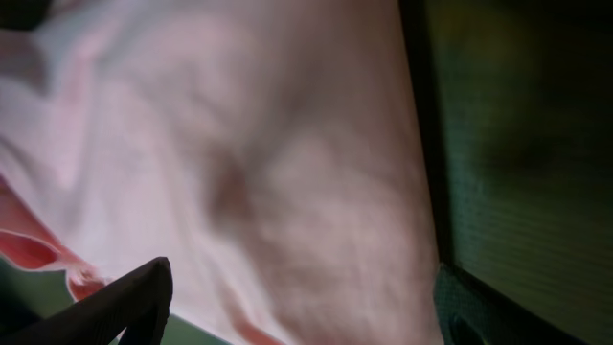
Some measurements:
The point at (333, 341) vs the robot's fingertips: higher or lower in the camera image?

lower

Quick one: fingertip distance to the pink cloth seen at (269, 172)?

0.051 meters

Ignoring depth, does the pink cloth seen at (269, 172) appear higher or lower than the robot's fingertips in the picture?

higher

